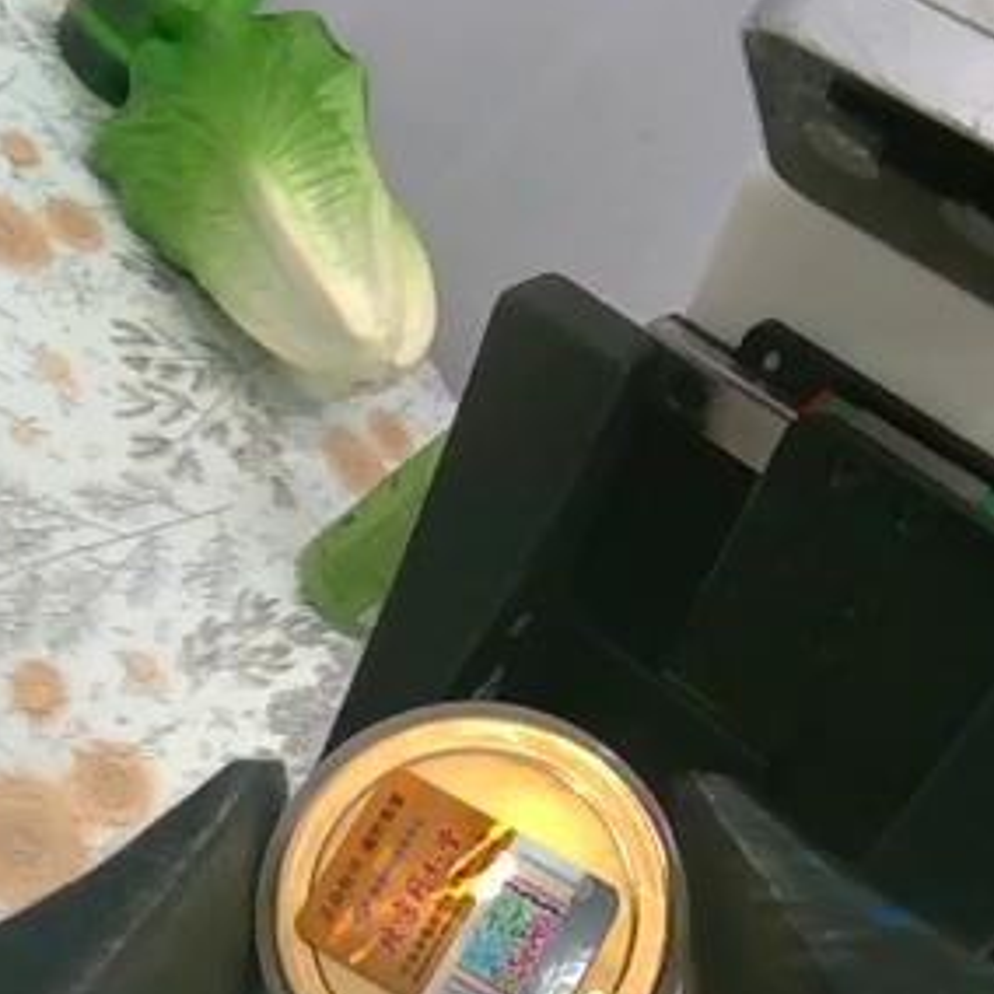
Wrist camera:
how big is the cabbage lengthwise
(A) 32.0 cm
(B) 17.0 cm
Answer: B
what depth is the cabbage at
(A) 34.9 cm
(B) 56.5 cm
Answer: B
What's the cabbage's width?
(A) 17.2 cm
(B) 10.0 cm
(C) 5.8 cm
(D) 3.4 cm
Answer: B
